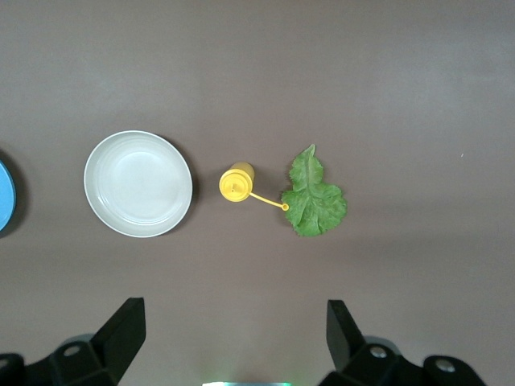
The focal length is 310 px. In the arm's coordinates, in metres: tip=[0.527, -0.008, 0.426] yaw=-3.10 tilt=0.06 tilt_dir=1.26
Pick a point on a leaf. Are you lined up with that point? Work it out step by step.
Leaf: at (317, 203)
Where the gripper would land: (256, 186)
Error right in the image: about 0.113 m
Error up in the image: about -0.030 m
Image right, in the arm's axes = (cos(yaw), sin(yaw)) = (cos(-3.10), sin(-3.10)) = (-0.999, -0.042)
Image up, in the arm's axes = (-sin(yaw), cos(yaw)) = (0.042, -0.999)
Move = error right * image right + error up * image up = 0.113 * (-0.999, -0.042) + (-0.030) * (0.042, -0.999) = (-0.114, 0.025) m
New position = tip + move = (0.527, -0.008) + (-0.114, 0.025) = (0.413, 0.017) m
Length of the move = sqrt((-0.114)^2 + 0.025^2) = 0.117 m
Lined up (within 0.02 m)? 0.117 >= 0.02, so no
